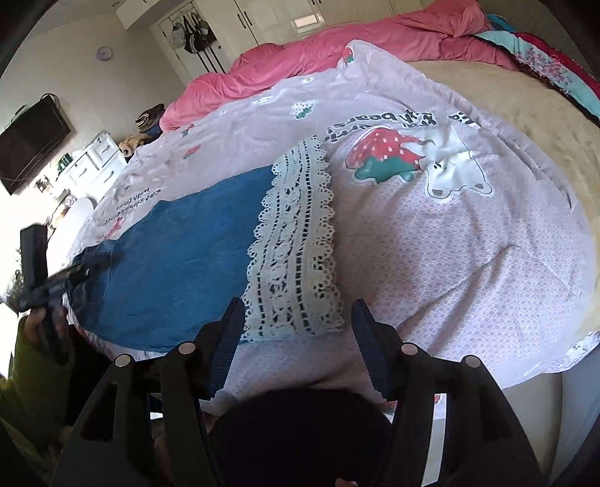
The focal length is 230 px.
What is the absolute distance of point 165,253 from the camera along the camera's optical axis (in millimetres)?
234

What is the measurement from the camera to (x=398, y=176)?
17.3 centimetres

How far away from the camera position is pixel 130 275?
0.796ft

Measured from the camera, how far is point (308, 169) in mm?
206

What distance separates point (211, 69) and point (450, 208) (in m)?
3.72

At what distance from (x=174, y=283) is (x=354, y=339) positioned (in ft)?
0.57

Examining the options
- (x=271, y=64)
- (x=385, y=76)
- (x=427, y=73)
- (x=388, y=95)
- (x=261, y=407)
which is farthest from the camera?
(x=271, y=64)

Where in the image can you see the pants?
(180, 255)

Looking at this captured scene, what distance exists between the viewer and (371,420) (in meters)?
0.10

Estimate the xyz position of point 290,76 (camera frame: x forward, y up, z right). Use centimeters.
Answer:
(67.5, 62.2, -2.9)

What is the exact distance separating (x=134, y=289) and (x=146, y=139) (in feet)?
6.75

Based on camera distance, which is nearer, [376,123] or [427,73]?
[376,123]

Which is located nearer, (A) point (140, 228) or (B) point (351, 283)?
(B) point (351, 283)

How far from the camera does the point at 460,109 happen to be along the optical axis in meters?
0.22

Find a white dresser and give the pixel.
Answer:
(94, 161)

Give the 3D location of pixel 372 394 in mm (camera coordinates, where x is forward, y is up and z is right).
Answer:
(118, -94, 47)

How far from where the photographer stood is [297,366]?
0.464 ft

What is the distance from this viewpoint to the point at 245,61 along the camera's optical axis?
1.17 meters

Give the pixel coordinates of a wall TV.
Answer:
[30, 142]

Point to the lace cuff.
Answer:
(296,247)

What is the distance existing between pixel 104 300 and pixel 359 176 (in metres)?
0.37
